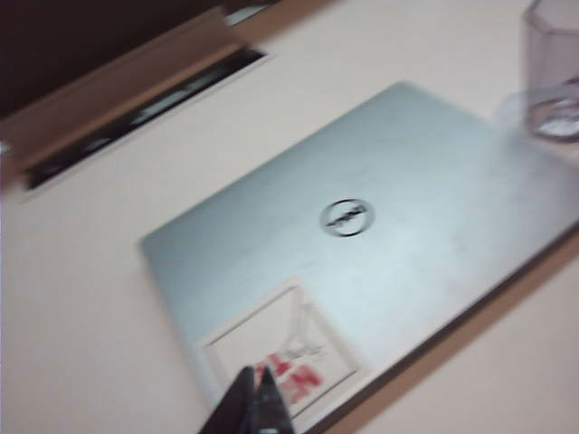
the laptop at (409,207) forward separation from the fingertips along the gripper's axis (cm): 22.6
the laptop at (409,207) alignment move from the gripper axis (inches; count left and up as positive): [-3.8, -2.8]
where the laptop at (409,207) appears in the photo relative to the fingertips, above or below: above
